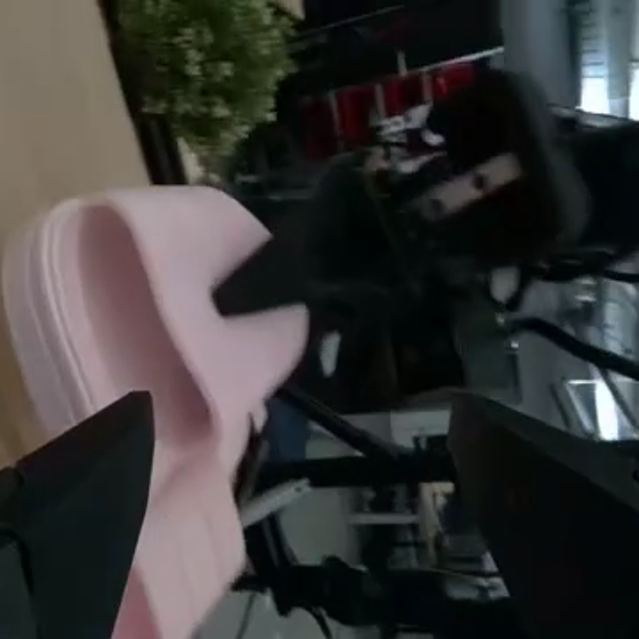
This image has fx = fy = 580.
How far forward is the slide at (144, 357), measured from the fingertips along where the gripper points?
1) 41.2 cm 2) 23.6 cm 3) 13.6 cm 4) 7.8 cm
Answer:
4) 7.8 cm
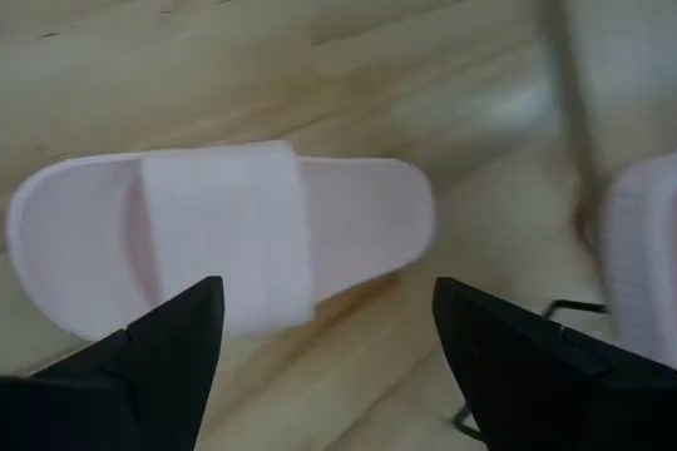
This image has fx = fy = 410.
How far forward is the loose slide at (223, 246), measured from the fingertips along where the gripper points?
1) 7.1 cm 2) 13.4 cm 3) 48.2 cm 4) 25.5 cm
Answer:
1) 7.1 cm
